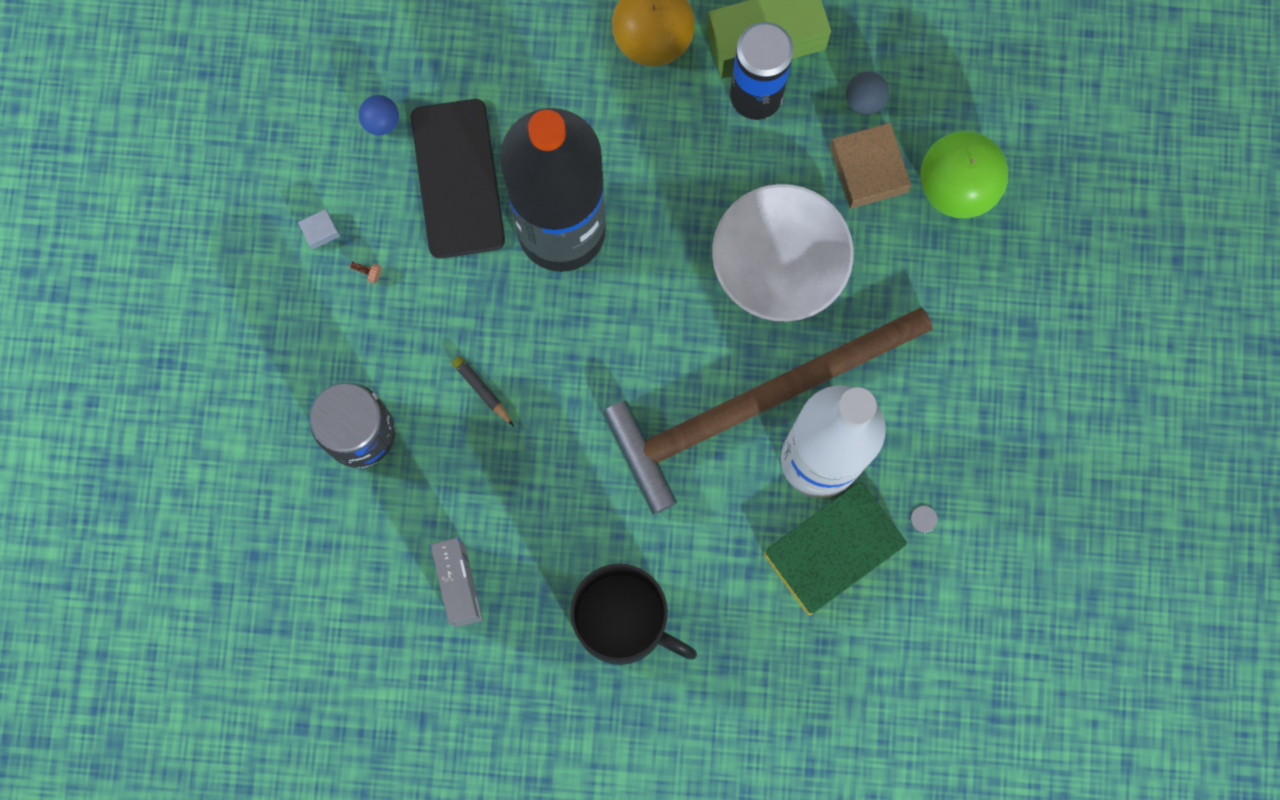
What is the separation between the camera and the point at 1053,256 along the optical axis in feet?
5.867

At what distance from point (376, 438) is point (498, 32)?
17.55 inches

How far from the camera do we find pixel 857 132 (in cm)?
178.3

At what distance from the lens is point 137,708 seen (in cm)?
170.9

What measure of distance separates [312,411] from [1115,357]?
0.775 m

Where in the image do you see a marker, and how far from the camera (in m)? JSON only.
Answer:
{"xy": [480, 388], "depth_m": 1.751}

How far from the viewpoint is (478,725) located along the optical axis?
5.601 feet

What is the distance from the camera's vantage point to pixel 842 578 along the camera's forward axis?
170.5 cm

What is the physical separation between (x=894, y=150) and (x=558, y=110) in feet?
1.275

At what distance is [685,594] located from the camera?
68.08 inches

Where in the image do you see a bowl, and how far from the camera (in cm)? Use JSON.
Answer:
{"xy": [782, 252], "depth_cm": 178.4}

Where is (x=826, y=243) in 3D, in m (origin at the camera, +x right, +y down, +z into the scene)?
(0.183, -0.154, 1.780)

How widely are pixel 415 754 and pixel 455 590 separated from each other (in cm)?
17.2

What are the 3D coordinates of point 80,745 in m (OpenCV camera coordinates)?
(-0.526, 0.325, 1.703)

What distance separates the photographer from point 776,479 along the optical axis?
68.85 inches

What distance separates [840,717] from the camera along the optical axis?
1709 millimetres

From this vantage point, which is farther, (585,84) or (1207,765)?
(585,84)
